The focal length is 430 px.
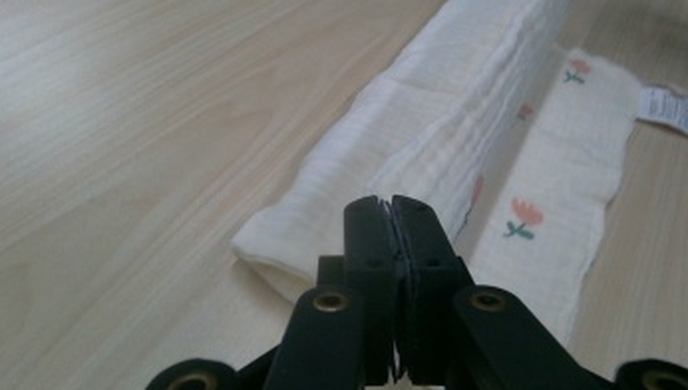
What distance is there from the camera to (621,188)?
0.809 feet

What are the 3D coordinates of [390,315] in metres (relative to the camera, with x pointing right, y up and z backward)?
(0.009, -0.022, -0.079)

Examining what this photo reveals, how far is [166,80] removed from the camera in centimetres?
24.3

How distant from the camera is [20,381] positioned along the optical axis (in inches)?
5.76

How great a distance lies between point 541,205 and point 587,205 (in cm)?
2.8

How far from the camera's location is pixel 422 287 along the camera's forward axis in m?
0.077

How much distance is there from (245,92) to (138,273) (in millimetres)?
119

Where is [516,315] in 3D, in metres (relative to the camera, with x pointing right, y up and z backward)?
(0.027, -0.019, -0.068)

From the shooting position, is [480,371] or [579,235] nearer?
[480,371]

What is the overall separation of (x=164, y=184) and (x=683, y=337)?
0.250 m

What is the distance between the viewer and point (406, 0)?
0.335 metres

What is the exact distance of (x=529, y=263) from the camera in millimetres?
206

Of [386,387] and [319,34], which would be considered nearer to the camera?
[386,387]

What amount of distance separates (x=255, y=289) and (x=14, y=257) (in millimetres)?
97

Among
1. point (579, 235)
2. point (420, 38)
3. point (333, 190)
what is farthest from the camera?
point (420, 38)

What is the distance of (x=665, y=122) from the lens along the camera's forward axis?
0.289 m

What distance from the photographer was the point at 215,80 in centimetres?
24.9

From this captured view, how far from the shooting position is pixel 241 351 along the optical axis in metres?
0.163

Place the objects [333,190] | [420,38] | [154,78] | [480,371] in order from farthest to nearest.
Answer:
[420,38]
[154,78]
[333,190]
[480,371]

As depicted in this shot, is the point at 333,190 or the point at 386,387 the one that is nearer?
the point at 386,387

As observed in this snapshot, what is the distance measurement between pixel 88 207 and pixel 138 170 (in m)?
0.028

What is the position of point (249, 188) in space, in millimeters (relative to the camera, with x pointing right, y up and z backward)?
(-46, 3, -208)

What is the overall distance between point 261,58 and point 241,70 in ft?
0.056
